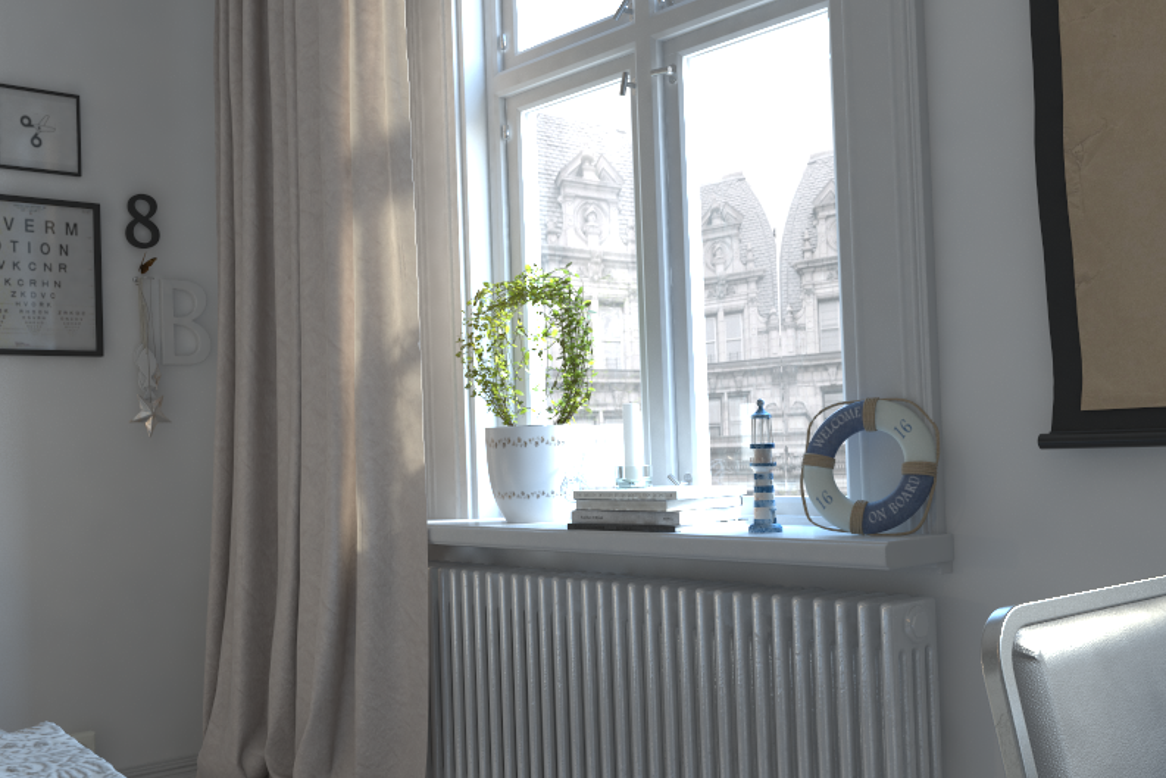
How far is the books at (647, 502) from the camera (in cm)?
252.8
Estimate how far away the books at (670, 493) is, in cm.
252.5
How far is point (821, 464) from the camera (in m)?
2.11
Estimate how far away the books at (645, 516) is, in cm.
253.9
